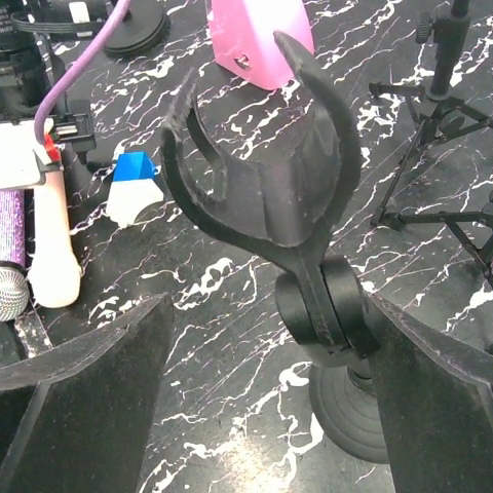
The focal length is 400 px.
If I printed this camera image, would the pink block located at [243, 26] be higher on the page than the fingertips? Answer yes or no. Yes.
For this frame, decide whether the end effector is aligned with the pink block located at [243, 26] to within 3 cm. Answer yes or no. No
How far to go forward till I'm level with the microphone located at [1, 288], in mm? 154 mm from the fingertips.
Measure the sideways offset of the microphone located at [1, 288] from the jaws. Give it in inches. Roughly 10.8 in left for the microphone located at [1, 288].
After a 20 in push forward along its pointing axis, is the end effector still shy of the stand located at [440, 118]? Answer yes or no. No
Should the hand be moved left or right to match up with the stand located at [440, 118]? Pretty sure it's right.
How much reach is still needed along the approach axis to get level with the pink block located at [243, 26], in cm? Estimated 38.2 cm.
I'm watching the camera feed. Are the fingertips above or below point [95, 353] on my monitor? The fingertips appear above point [95, 353] in the photo.
